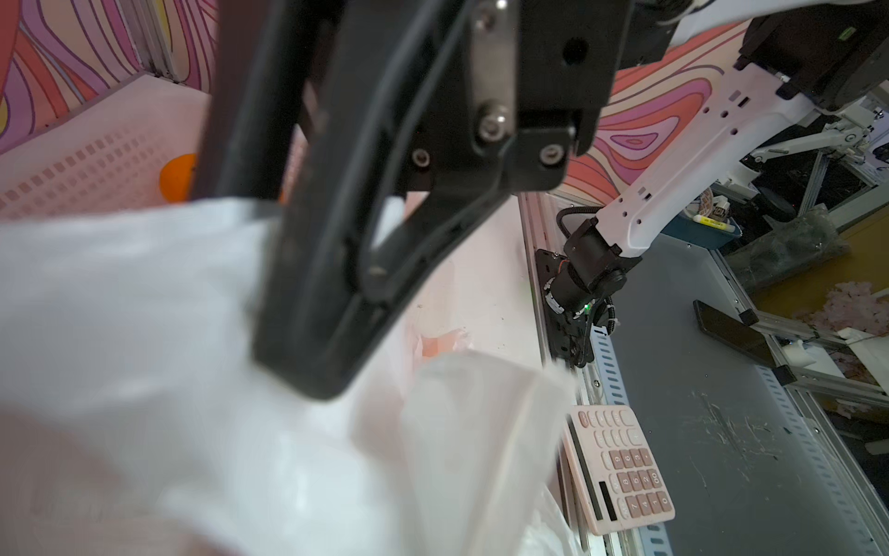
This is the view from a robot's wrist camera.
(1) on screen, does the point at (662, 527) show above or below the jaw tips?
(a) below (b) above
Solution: a
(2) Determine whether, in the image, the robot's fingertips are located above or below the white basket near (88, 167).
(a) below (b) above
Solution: a
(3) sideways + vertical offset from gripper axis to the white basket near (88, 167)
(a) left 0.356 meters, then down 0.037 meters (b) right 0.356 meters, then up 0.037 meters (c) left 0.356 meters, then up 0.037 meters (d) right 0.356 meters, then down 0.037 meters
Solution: c
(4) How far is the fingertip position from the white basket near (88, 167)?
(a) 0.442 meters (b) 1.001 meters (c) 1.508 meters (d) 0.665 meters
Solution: a
